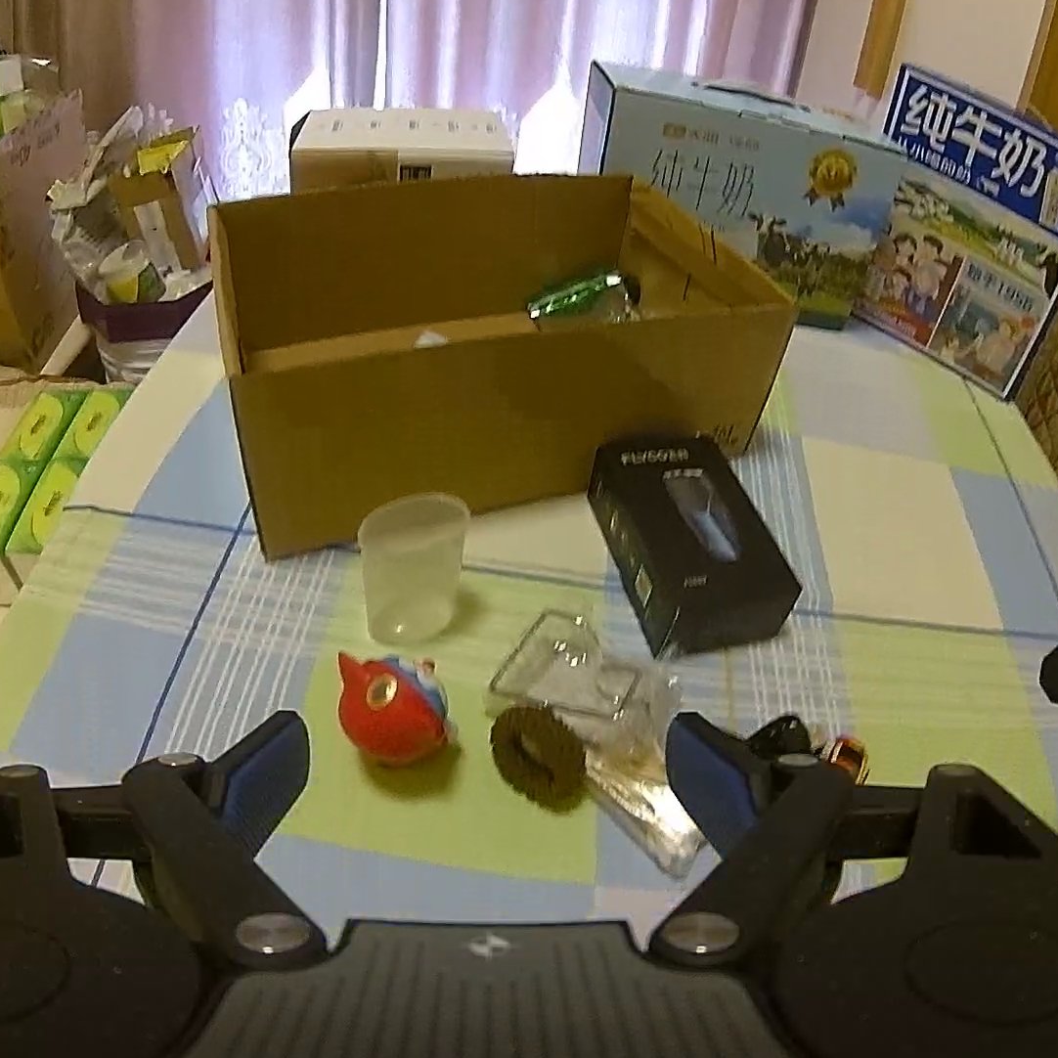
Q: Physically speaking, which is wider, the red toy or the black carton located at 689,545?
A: the black carton
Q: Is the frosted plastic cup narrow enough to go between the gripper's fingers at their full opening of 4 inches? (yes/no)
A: yes
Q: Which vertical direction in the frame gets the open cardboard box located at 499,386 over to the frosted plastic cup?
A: down
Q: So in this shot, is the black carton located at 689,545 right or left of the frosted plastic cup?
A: right
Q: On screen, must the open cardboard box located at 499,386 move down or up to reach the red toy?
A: down
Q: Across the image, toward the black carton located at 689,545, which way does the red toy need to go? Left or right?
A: right
